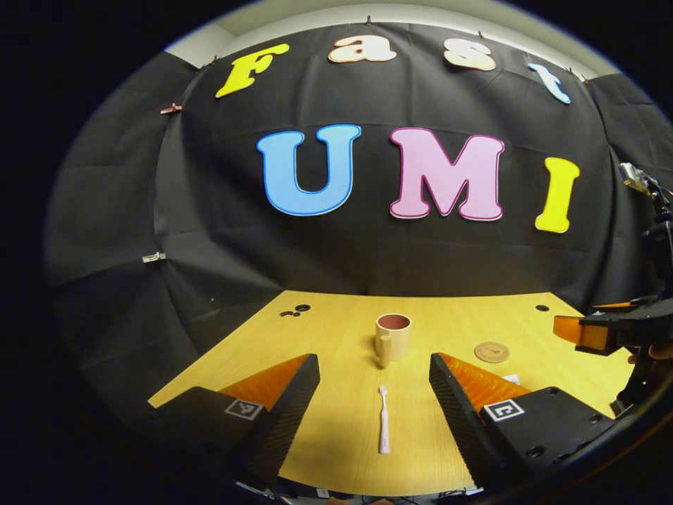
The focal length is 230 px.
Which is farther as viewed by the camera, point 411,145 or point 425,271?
point 425,271

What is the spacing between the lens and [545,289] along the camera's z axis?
59.0 centimetres

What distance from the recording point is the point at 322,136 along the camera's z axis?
59.6cm

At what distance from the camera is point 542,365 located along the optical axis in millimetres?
276

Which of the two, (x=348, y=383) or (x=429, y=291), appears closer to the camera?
(x=348, y=383)

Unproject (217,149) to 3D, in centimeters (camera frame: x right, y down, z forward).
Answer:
(-46.2, -42.6, 67.2)

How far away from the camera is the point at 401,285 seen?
0.73m

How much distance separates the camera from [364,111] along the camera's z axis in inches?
21.61

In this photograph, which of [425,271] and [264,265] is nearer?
[425,271]

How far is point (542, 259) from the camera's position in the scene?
560 mm

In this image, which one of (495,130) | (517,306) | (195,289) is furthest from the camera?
(195,289)

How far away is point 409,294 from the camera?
0.74 metres

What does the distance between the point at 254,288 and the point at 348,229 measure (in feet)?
1.46

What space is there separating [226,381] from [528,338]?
0.75 meters

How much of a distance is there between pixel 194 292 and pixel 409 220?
814 millimetres

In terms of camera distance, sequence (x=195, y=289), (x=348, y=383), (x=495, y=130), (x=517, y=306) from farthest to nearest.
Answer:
1. (x=195, y=289)
2. (x=517, y=306)
3. (x=495, y=130)
4. (x=348, y=383)

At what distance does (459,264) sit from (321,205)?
48.8 centimetres

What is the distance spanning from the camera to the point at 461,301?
67.1cm

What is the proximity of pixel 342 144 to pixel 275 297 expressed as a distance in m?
0.65

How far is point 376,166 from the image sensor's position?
597 millimetres

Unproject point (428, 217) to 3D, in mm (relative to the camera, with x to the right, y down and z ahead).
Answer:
(270, -119, 618)

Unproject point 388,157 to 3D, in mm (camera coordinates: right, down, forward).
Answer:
(139, -312, 581)

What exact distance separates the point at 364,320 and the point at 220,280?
1.840 ft
